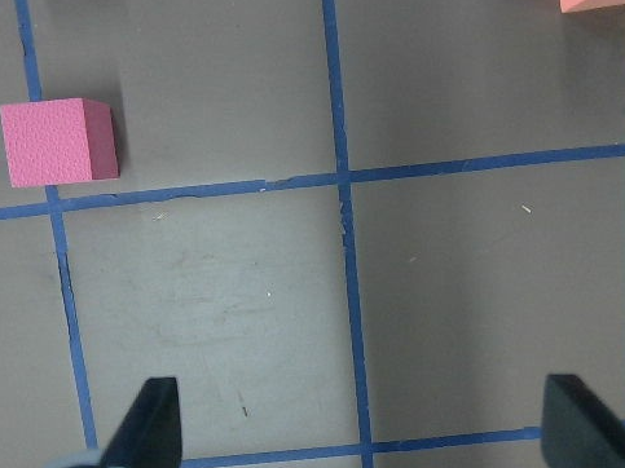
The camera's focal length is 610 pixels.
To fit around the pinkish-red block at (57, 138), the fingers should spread 78 millimeters.
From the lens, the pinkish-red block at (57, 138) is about 433 millimeters away.
